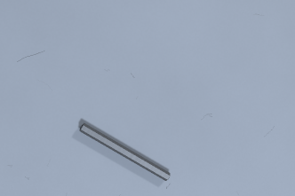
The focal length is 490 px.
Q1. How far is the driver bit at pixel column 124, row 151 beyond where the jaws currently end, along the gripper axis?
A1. 6.7 centimetres in the pointing direction.

